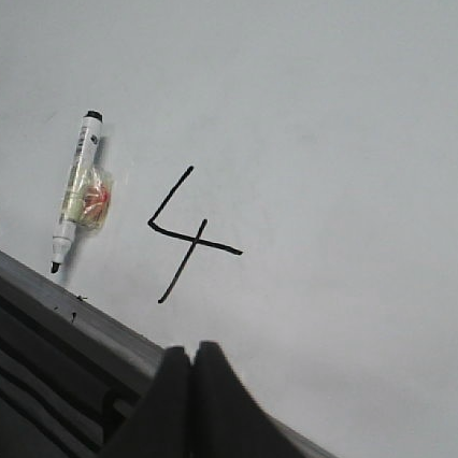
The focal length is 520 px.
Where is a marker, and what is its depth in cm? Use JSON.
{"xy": [84, 159], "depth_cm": 39.6}
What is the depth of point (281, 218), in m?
0.31
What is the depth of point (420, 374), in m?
0.24
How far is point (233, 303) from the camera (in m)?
0.31
